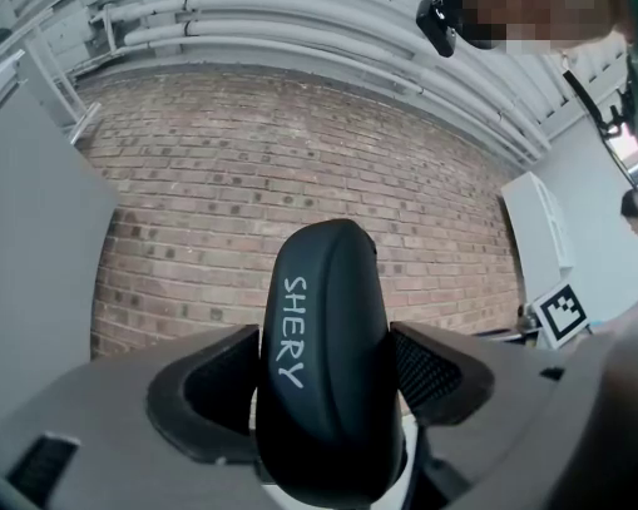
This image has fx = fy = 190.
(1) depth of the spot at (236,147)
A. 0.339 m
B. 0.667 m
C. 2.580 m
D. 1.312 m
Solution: B.
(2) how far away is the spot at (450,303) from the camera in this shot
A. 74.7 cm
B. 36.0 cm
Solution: A.
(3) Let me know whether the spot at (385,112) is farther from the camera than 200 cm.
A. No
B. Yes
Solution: A.
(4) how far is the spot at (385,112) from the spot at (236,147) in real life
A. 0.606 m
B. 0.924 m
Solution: B.
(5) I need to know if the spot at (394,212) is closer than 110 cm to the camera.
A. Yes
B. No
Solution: A.
